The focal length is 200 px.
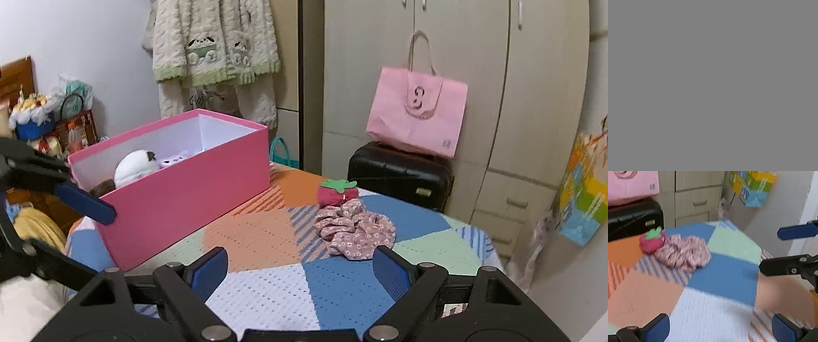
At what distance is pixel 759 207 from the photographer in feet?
3.23

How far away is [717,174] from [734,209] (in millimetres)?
255

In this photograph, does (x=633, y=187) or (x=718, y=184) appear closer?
(x=633, y=187)

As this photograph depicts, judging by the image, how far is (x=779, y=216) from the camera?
929 millimetres

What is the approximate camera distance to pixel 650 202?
934 mm

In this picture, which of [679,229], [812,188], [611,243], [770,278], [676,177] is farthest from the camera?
[676,177]

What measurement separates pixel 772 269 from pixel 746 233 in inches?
41.50

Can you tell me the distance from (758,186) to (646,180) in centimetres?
51.8

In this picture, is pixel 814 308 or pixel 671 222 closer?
pixel 814 308

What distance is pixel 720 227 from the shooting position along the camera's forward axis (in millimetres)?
538

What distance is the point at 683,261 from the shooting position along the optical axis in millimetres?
371

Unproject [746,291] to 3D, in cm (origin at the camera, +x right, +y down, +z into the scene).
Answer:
(6.0, 6.1, 35.2)

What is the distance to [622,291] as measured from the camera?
12.77 inches

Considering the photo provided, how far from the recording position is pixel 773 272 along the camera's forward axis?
186 millimetres

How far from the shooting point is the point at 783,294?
13.94 inches

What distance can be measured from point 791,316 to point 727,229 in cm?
29.3

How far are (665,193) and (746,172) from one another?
479 millimetres

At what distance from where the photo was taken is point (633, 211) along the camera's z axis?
0.86 meters

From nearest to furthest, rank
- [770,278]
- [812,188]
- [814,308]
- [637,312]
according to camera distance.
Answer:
[637,312] < [814,308] < [770,278] < [812,188]

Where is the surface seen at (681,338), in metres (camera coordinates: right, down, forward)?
(-0.046, 0.115, 0.267)

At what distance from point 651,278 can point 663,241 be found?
8.8 cm

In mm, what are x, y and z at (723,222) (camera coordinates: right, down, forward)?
(28, -94, 561)

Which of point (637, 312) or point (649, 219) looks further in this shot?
point (649, 219)
